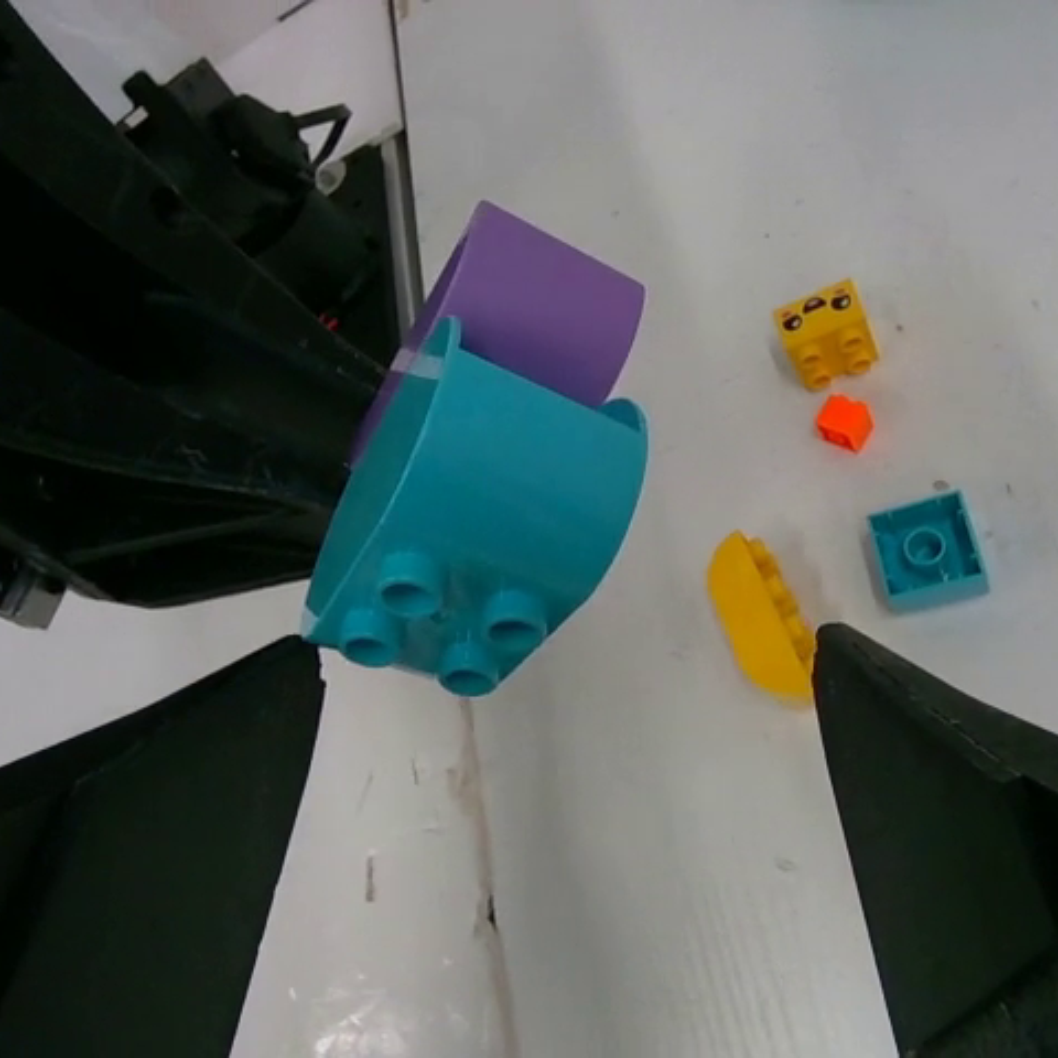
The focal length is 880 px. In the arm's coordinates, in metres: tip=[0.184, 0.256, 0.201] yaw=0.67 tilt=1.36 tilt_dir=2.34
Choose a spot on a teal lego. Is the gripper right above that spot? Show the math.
Teal lego: pixel (488, 505)
Going straight down, the gripper lands at: (566, 648)
Error right in the image: about 0.008 m (as if seen from straight overhead; perspective puts the point's pixel left of the landing spot)
Error up in the image: about 0.008 m
Image right, in the arm's axes = (cos(yaw), sin(yaw)) = (cos(0.67), sin(0.67)) = (0.784, 0.621)
Image up, in the arm's axes = (-sin(yaw), cos(yaw)) = (-0.621, 0.784)
Move = error right * image right + error up * image up = 0.008 * (0.784, 0.621) + 0.008 * (-0.621, 0.784) = (0.001, 0.011) m
New position = tip + move = (0.184, 0.256) + (0.001, 0.011) = (0.185, 0.267) m
Distance to move = sqrt(0.001^2 + 0.011^2) = 0.011 m
Lined up (within 0.02 m)? 0.011 < 0.02, so yes
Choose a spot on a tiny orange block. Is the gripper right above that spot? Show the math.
Tiny orange block: pixel (845, 419)
Going straight down, the gripper lands at: (566, 648)
Error right in the image: about 0.036 m
Error up in the image: about 0.132 m
Image right, in the arm's axes = (cos(yaw), sin(yaw)) = (cos(0.67), sin(0.67)) = (0.784, 0.621)
Image up, in the arm's axes = (-sin(yaw), cos(yaw)) = (-0.621, 0.784)
Move = error right * image right + error up * image up = 0.036 * (0.784, 0.621) + 0.132 * (-0.621, 0.784) = (-0.054, 0.126) m
New position = tip + move = (0.184, 0.256) + (-0.054, 0.126) = (0.130, 0.382) m
Distance to move = sqrt((-0.054)^2 + 0.126^2) = 0.137 m
Lined up (within 0.02 m)? 0.137 >= 0.02, so no
